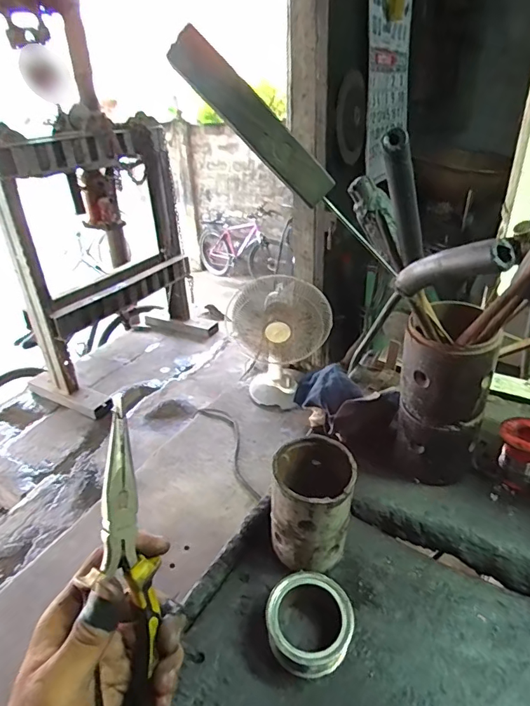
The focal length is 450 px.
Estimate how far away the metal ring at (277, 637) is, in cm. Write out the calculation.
Edge pixels: (309, 571), (309, 680)
True size ≈ 8.4 cm
Apparent size = 680 − 571 = 109 px
Depth = focal length × true size ÷ apparent size = 450 × 8.4 ÷ 109 = 34.7 cm
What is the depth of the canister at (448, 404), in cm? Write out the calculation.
Edge pixels: (459, 301), (421, 483)
True size ≈ 18.5 cm
Apparent size = √((459 − 421)² + (483 − 301)²) = 186 px
Depth = focal length × true size ÷ apparent size = 450 × 18.5 ÷ 186 = 44.8 cm
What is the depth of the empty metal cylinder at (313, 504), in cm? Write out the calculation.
Edge pixels: (316, 435), (310, 571)
True size ≈ 11.7 cm
Apparent size = √((316 − 310)² + (571 − 435)²) = 136 px
Depth = focal length × true size ÷ apparent size = 450 × 11.7 ÷ 136 = 38.7 cm
